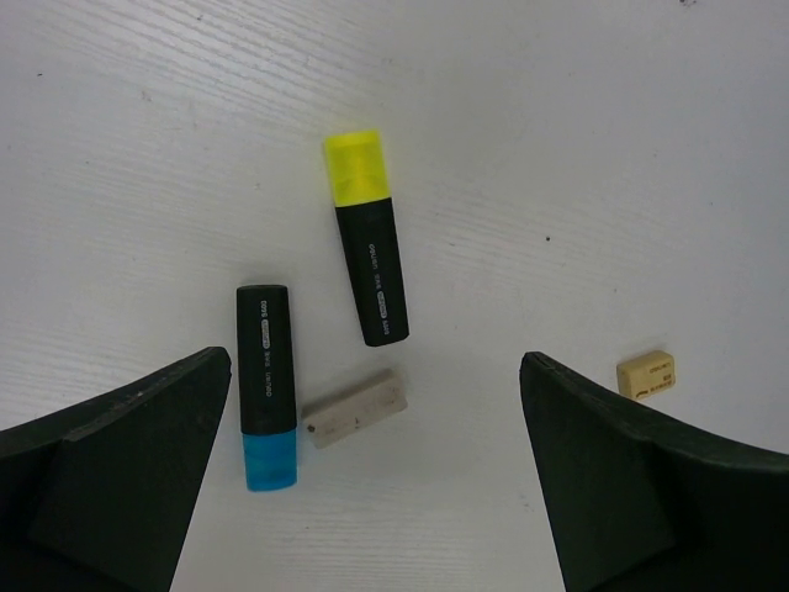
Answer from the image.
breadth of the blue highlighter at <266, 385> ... 2.6 centimetres
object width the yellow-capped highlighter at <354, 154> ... 2.6 centimetres
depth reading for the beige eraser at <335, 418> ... 24.9 centimetres
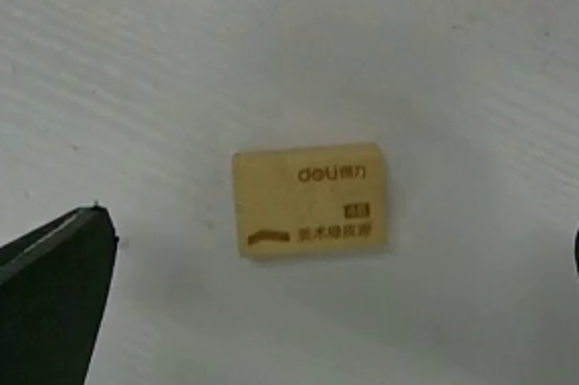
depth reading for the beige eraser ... 17.0 centimetres
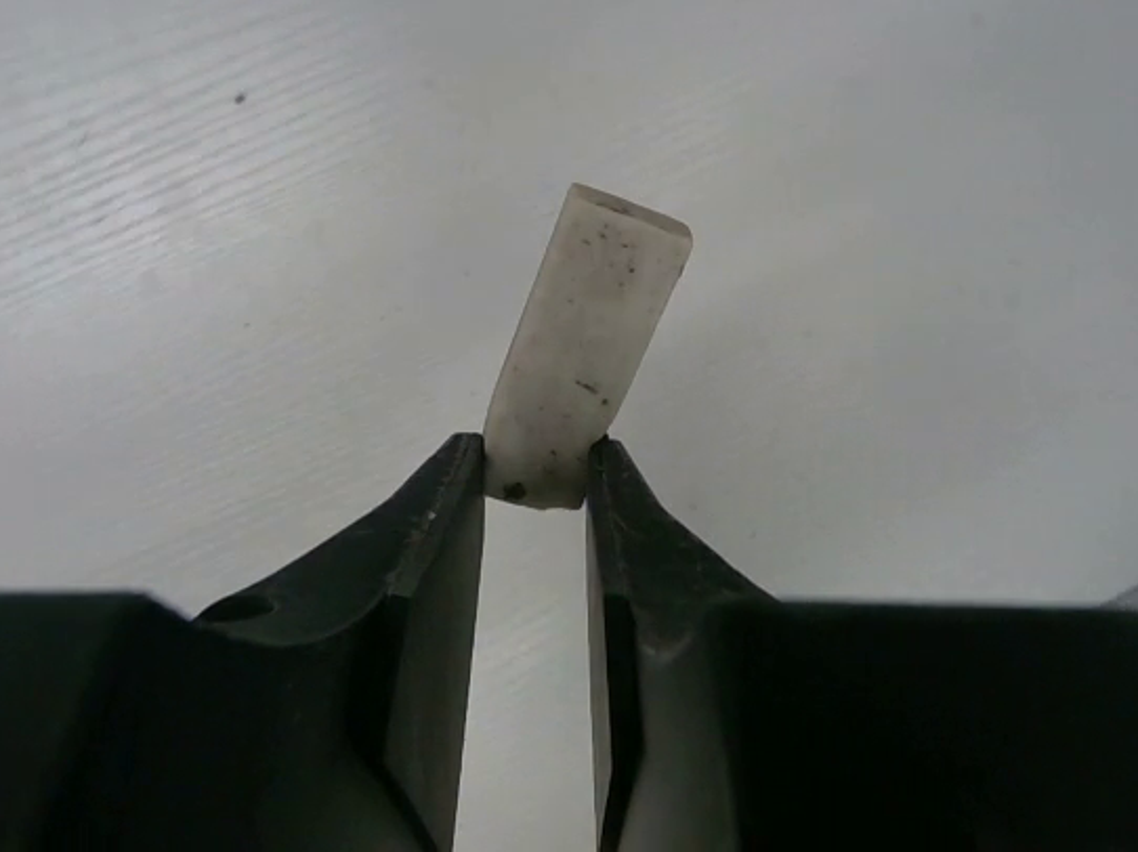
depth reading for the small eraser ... 12.5 centimetres
